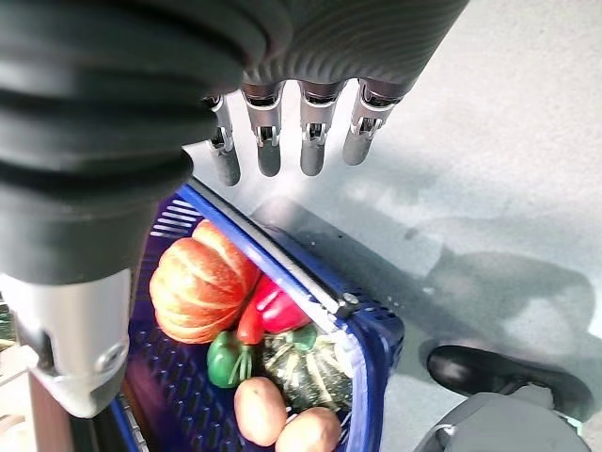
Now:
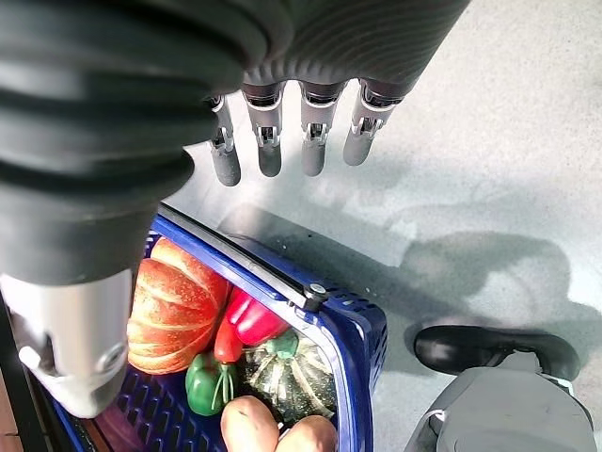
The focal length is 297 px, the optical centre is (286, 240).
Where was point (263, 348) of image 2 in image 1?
[283, 337]
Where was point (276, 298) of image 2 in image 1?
[310, 299]
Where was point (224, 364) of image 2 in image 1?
[245, 345]
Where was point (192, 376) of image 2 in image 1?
[215, 350]
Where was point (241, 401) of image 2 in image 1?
[256, 381]
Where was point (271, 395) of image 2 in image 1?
[283, 381]
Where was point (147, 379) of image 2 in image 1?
[174, 346]
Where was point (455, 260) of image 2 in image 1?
[485, 284]
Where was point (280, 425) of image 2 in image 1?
[288, 409]
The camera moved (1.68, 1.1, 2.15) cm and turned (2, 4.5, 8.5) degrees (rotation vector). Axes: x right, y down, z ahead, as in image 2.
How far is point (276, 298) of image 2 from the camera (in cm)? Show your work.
Match in image 1: (310, 299)
Lens distortion: small
With the camera's turn undone = (310, 299) rotated by (-2, -4.5, -8.5) degrees = (296, 307)
Disparity in x = 296 - 276 = 20 px
Pixels from centre = 296 - 286 = 10 px
Depth = (focal length · move right - pixels from centre · move ahead) / disparity = (297 · 1.68 - 10 · 2.15) / 20 = (498.96 - 21.5) / 20 = 477.46 / 20 = 23.9 cm
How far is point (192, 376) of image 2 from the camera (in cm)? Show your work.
Match in image 1: (215, 350)
Lens distortion: small
With the camera's turn undone = (215, 350) rotated by (-2, -4.5, -8.5) degrees = (207, 376)
Disparity in x = 207 - 192 = 15 px
Pixels from centre = 207 - 286 = -79 px
Depth = (focal length · move right - pixels from centre · move ahead) / disparity = (297 · 1.68 - (-79) · 2.15) / 15 = (498.96 - (-169.85)) / 15 = 668.81 / 15 = 44.6 cm
